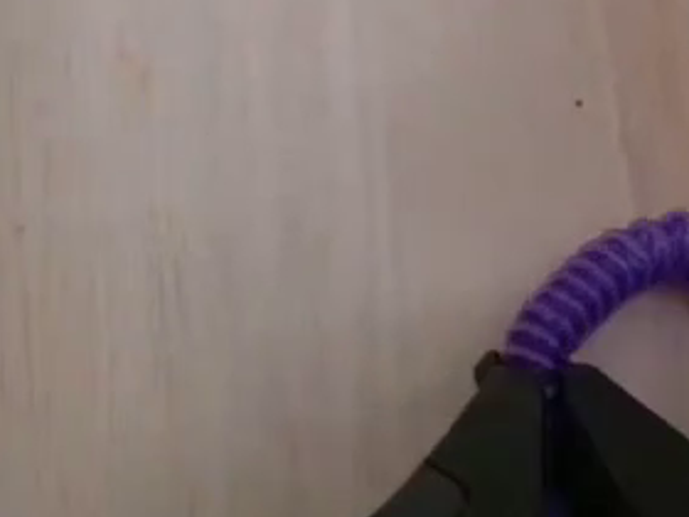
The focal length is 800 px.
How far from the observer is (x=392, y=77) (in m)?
0.113

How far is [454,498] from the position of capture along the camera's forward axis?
6.8 centimetres

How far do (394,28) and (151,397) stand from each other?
61 millimetres

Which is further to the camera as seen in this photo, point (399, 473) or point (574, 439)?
point (399, 473)

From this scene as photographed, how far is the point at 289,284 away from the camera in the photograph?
0.110 m

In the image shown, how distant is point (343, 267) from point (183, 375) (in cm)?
2.5

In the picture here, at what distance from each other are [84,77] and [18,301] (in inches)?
1.27

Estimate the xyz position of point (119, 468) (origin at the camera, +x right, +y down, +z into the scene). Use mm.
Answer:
(-29, 28, 110)

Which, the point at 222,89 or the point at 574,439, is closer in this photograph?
the point at 574,439

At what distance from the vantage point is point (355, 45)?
4.50 inches

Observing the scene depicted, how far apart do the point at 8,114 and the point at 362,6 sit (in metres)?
0.051

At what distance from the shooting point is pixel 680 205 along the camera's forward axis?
0.105m

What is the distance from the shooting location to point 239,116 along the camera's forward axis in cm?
11.5

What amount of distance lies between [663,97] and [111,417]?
8.7 centimetres

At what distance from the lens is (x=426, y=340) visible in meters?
0.107

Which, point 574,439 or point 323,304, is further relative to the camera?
point 323,304

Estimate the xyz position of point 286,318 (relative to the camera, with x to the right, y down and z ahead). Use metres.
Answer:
(-0.007, 0.008, 0.110)

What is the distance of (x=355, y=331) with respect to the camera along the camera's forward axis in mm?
108

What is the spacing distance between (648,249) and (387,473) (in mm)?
45

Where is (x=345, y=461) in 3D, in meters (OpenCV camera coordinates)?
(0.001, 0.027, 0.106)

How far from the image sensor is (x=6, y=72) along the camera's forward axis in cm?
12.0
